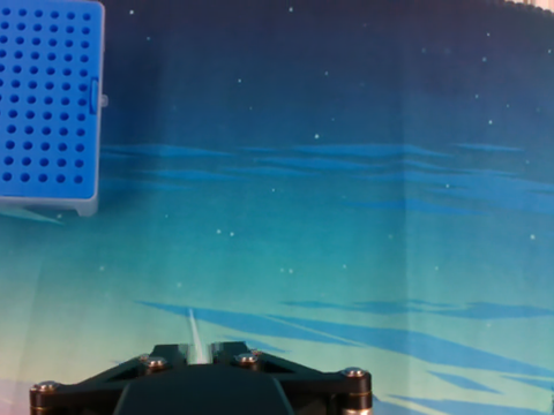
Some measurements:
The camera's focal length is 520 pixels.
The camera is 30.6 cm above the tabletop.
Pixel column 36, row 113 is 3.3 cm above the tabletop.
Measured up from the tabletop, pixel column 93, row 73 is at 3.5 cm.
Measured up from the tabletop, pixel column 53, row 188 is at 3.4 cm.
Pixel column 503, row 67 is 0.0 cm above the tabletop.
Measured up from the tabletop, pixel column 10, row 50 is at 3.2 cm.
